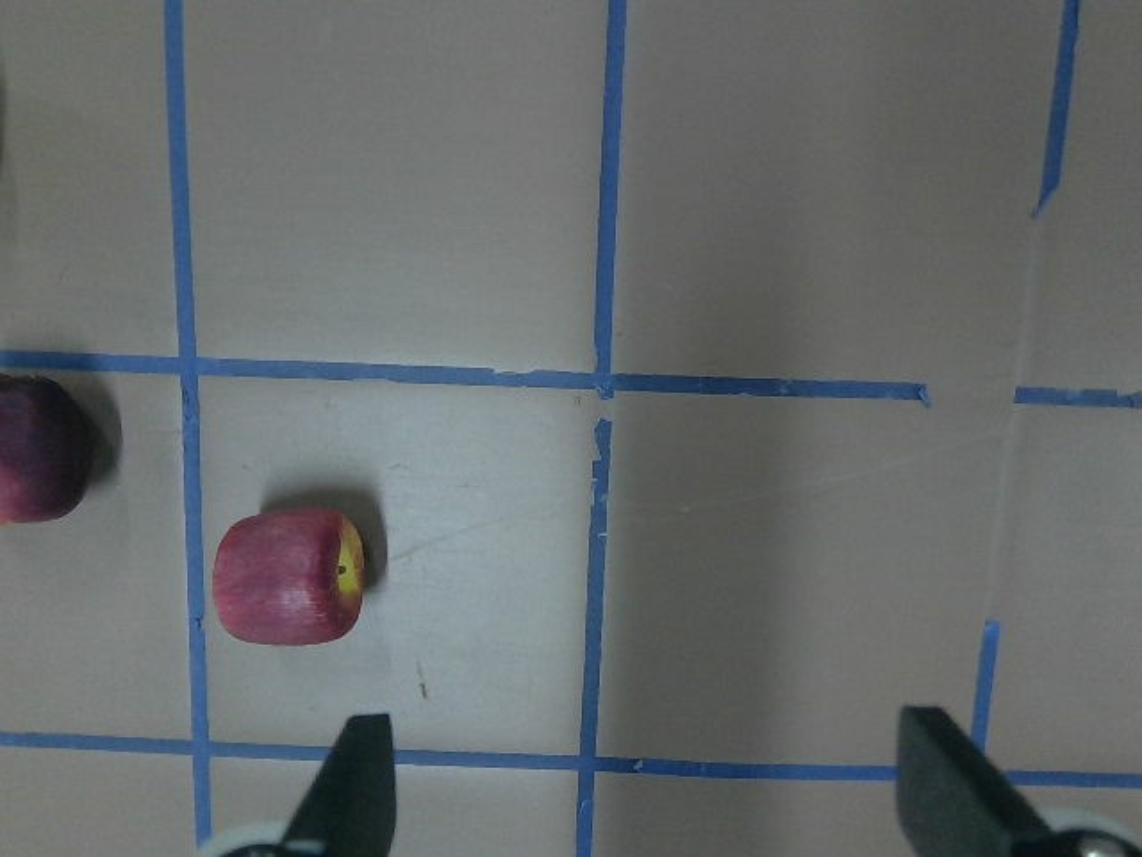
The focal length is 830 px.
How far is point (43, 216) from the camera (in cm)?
46.7
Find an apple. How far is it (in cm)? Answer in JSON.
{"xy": [288, 566], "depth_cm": 43.5}
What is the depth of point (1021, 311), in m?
0.469
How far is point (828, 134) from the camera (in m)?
0.455
